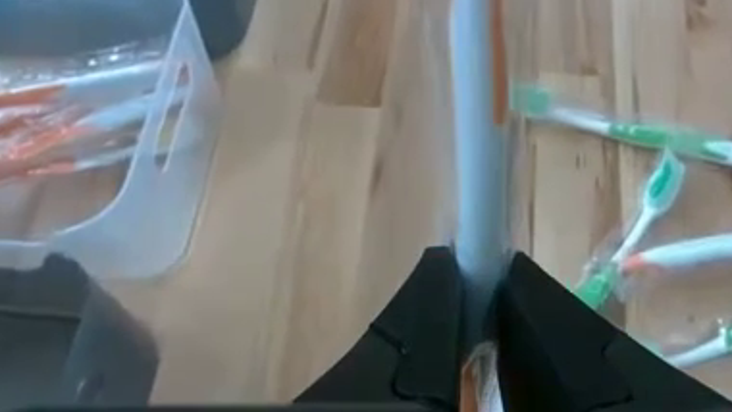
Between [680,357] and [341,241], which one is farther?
[341,241]

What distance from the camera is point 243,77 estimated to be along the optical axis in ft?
1.234

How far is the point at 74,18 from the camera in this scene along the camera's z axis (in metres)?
0.347

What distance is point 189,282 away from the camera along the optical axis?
325 millimetres

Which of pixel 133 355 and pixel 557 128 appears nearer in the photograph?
pixel 133 355

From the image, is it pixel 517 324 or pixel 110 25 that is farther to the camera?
pixel 110 25

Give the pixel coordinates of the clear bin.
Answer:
(147,197)

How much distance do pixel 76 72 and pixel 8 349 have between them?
0.141m

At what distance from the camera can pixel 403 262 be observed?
314 mm

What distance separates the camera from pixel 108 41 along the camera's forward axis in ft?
1.170

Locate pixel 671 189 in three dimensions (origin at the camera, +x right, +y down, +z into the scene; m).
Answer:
(0.152, -0.008, 0.298)

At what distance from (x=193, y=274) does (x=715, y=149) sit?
277 mm

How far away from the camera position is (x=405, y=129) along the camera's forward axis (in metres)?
0.347

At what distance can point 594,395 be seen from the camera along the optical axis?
60 mm

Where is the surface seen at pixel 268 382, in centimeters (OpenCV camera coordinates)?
(-4.5, 8.2, 29.9)

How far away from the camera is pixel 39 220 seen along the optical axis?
0.349 metres

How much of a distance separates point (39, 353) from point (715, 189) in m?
0.346

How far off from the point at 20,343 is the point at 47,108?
0.381ft
